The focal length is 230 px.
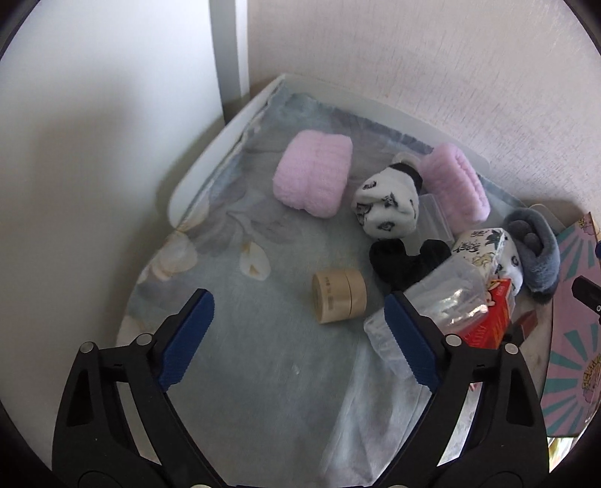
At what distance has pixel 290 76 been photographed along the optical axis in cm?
22.9

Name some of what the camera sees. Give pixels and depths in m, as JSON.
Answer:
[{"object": "wooden cylinder", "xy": [339, 295], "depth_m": 0.143}]

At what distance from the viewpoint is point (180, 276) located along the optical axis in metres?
0.16

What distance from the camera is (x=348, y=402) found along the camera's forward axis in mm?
130

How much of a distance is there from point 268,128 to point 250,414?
0.867 ft

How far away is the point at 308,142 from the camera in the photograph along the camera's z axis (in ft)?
0.57

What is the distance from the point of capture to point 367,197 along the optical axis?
0.531 ft

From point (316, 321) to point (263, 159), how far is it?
153mm

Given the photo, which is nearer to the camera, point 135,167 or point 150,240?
point 135,167

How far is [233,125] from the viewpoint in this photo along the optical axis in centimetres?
19.5

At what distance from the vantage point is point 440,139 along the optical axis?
22.0cm

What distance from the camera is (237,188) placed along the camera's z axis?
0.20m

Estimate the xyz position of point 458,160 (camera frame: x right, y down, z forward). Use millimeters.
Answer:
(144, -67, 166)

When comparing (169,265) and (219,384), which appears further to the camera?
(169,265)

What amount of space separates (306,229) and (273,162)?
7.6 centimetres

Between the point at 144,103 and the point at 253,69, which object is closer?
the point at 144,103

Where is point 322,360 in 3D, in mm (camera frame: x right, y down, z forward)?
(15, 89, 144)

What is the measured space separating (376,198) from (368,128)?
0.14 metres
